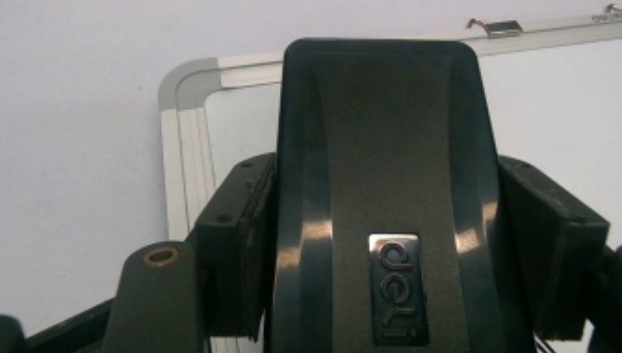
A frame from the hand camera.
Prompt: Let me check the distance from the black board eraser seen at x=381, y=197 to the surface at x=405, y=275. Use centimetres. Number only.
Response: 1.7

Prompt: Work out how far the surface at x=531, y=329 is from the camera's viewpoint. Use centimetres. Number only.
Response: 7.2

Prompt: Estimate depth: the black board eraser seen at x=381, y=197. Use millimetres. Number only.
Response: 85

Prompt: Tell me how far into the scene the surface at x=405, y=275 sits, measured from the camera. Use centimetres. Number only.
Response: 7.6

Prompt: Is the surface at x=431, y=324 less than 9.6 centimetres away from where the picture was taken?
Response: yes

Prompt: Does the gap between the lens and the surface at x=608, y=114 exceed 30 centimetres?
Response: no

